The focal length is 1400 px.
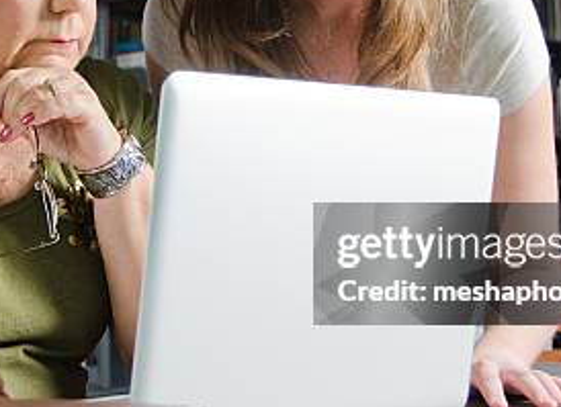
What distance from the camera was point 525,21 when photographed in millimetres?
1547

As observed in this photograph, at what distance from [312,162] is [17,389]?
1.39ft

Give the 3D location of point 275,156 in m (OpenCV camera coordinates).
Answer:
(0.00, -0.03, 0.93)

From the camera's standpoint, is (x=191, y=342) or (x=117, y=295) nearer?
(x=191, y=342)

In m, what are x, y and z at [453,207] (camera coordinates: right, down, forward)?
(0.13, 0.00, 1.06)

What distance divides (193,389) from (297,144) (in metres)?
0.18

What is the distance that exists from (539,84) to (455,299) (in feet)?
1.69

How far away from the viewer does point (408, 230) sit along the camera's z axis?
1.05 meters

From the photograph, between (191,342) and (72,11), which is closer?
(191,342)

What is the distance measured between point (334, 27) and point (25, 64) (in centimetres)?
45

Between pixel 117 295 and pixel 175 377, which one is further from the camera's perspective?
pixel 117 295

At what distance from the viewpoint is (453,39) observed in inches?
60.7

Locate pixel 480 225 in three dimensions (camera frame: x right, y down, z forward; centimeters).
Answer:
(16, 2, 111)

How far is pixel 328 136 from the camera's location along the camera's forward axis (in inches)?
37.8

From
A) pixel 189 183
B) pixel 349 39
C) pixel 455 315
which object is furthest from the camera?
pixel 349 39

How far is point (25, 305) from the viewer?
126 cm

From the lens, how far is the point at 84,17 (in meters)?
1.28

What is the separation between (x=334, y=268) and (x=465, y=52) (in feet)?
2.06

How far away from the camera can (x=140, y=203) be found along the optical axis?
4.31 feet

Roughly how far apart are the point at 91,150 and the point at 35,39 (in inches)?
4.6

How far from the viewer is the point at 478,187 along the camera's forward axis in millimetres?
1083

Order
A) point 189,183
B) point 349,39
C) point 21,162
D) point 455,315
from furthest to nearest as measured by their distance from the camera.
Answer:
point 349,39 → point 21,162 → point 455,315 → point 189,183

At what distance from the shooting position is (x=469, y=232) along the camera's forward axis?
3.61 ft
